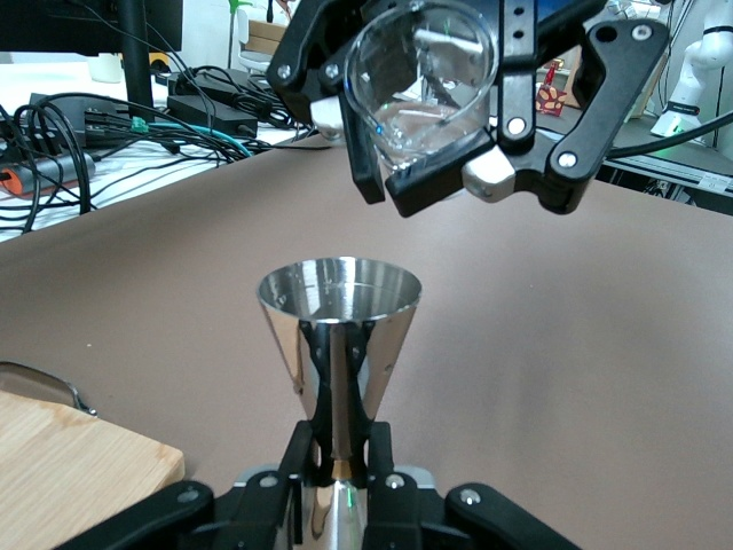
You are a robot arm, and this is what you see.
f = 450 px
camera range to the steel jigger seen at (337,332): 105 mm
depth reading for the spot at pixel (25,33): 625 mm
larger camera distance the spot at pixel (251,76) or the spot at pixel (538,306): The spot at pixel (251,76)
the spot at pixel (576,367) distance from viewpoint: 392 mm
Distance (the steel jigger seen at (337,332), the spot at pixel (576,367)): 350 mm
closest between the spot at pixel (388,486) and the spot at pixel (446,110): The spot at pixel (388,486)
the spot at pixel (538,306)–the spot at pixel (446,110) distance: 348 mm
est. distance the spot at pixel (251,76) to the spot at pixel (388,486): 1151 mm
